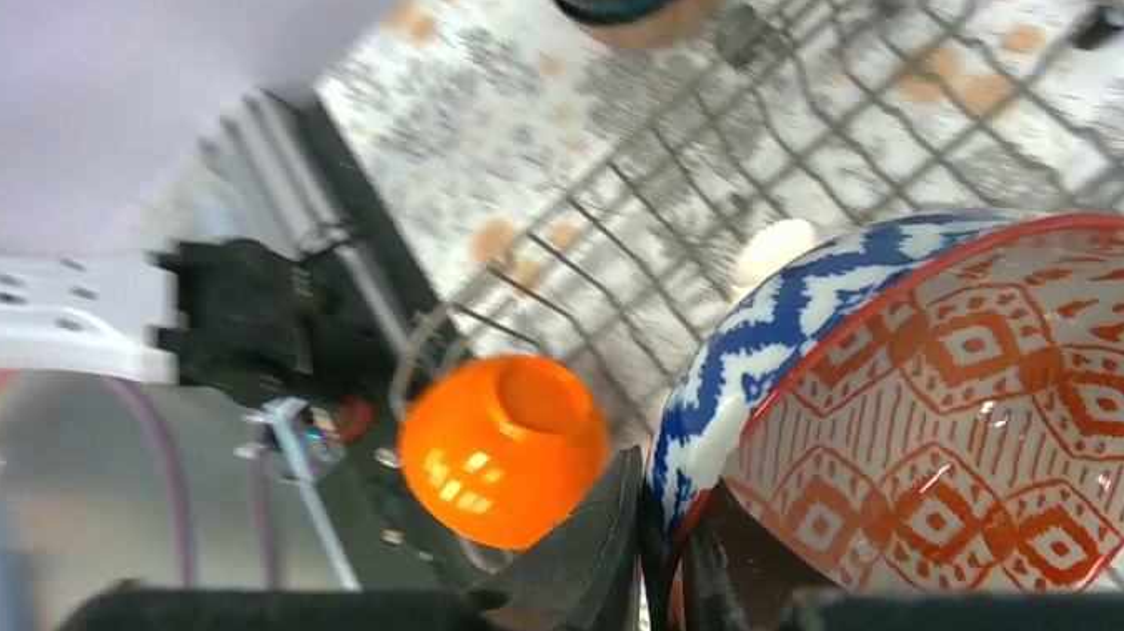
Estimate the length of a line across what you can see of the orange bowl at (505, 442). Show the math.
True span ≈ 10.0 cm
Edge pixels: (434, 516), (573, 377)
Span in pixels = sqrt((573 - 434)^2 + (516 - 377)^2) = 197 px
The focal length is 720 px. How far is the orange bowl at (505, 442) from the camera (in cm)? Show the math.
Distance = focal length * true span / span in pixels = 720 * 10.0 / 197 = 36.5 cm
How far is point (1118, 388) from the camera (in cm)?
14.6
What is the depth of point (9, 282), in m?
0.359
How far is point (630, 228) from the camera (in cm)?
47.9
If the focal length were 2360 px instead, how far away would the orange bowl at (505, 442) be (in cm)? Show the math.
Distance = focal length * true span / span in pixels = 2360 * 10.0 / 197 = 119.8 cm
